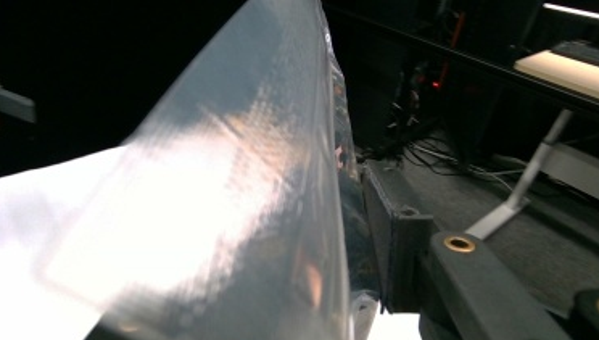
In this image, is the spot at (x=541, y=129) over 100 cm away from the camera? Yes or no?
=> yes
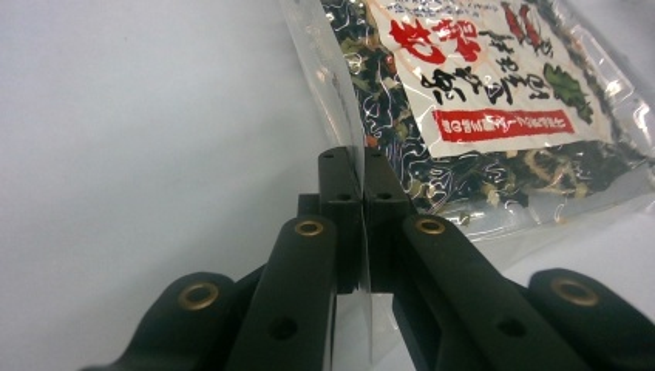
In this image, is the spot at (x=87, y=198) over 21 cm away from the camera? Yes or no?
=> no
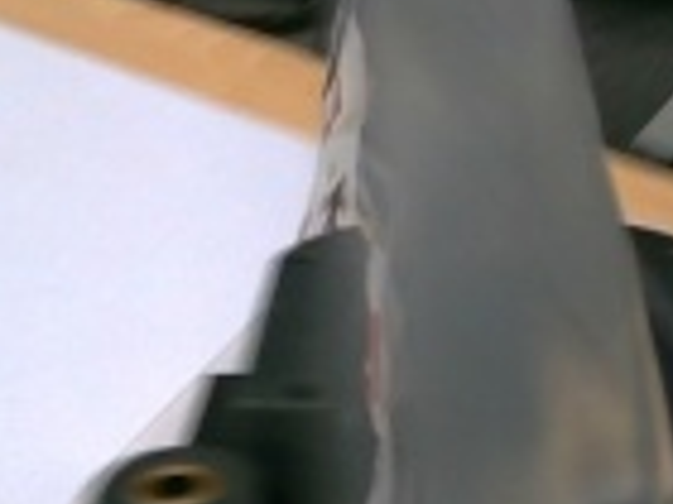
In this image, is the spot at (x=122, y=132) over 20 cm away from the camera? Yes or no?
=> yes
